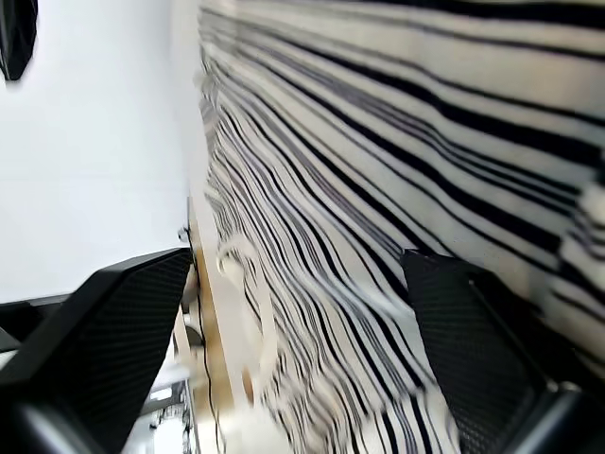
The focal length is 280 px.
Of the T-shirt at (378, 189) and point (472, 153), the lower depth value goes to point (472, 153).
Along the camera's viewing axis, point (108, 292) is 0.06 m out.
Point (108, 292) and the T-shirt at (378, 189) are 0.10 m apart.
